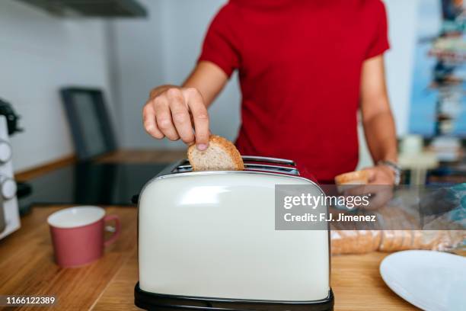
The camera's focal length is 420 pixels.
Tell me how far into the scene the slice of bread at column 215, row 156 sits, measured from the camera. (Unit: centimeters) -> 59.6
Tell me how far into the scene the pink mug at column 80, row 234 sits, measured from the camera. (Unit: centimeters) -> 68.8
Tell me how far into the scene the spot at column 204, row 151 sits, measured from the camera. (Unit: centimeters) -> 59.9
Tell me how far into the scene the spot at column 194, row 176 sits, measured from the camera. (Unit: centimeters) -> 55.8
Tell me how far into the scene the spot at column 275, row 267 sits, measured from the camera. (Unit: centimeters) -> 55.3
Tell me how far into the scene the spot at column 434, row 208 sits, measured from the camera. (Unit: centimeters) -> 67.6
